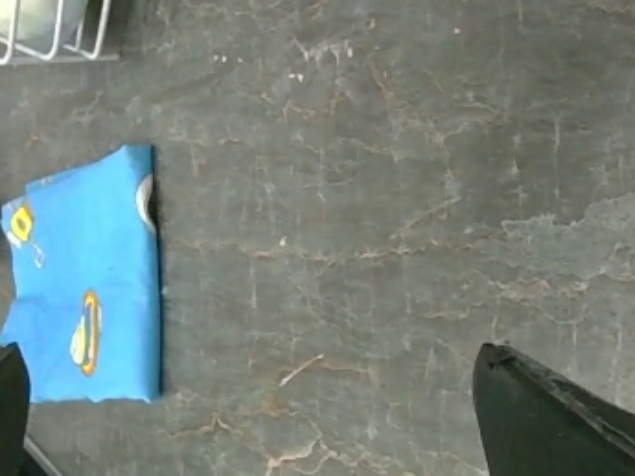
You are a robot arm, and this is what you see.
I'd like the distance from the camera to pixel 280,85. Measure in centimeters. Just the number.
37.1

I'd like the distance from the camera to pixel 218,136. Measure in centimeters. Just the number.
40.6

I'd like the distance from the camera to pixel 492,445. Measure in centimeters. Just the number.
14.1

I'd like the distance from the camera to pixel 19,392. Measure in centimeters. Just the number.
13.8

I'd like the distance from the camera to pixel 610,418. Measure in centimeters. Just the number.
10.7

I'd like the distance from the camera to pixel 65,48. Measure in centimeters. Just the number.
46.1

